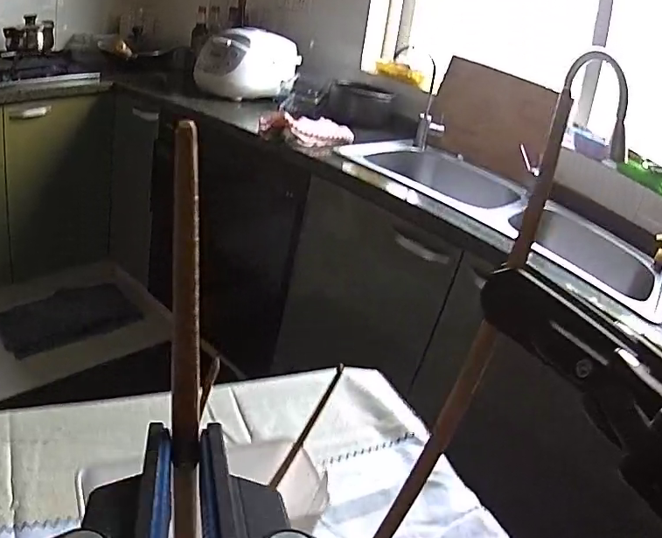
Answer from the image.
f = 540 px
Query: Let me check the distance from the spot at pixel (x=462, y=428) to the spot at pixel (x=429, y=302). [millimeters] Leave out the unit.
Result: 279
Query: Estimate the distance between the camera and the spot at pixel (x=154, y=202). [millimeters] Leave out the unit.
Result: 1650
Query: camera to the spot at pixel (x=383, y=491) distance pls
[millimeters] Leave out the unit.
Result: 516
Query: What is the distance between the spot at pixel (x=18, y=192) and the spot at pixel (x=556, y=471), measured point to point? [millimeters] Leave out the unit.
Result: 1720
